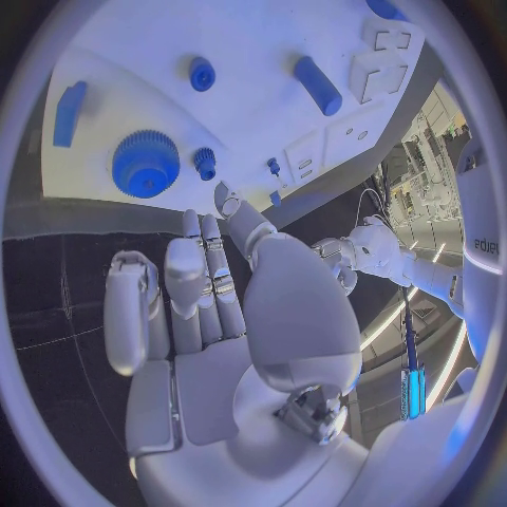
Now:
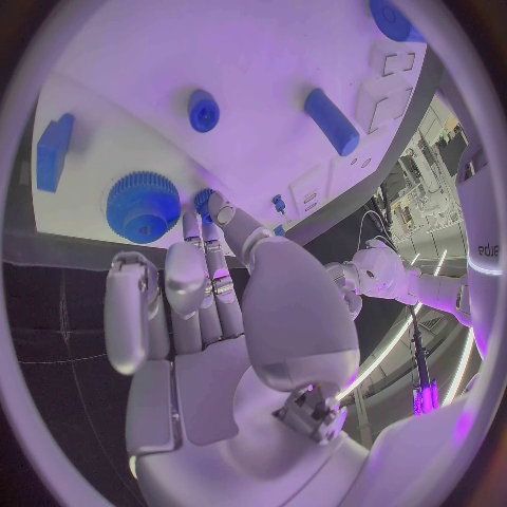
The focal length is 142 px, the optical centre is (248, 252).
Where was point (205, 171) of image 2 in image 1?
[203, 130]
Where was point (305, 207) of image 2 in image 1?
[301, 173]
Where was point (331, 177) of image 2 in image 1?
[325, 145]
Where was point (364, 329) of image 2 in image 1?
[358, 306]
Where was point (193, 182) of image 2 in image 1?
[193, 141]
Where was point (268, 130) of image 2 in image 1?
[261, 93]
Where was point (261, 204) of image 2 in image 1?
[257, 167]
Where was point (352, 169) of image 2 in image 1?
[348, 139]
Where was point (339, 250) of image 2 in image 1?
[336, 225]
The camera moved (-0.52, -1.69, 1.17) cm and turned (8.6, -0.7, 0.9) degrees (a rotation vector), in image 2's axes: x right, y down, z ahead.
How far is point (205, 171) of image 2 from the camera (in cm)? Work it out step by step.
In image 1: (203, 130)
Lens distortion: too large to triangulate
Depth by eye: about 10.7 cm
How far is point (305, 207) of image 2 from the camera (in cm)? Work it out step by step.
In image 1: (301, 173)
Lens distortion: too large to triangulate
Depth by eye: about 25.2 cm
